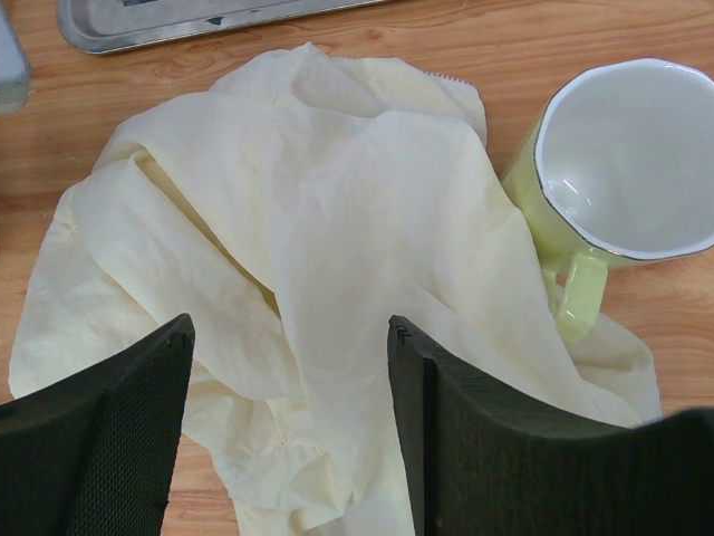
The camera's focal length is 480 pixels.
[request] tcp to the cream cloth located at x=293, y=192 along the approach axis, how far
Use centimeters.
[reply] about 8.8 centimeters
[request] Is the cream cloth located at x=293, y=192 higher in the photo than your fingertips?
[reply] yep
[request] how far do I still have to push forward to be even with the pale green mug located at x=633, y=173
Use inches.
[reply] about 4.8 inches
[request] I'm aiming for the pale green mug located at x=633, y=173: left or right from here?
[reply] right
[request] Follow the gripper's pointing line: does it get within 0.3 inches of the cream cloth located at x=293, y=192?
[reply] nope
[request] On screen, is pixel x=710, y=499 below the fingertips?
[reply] yep
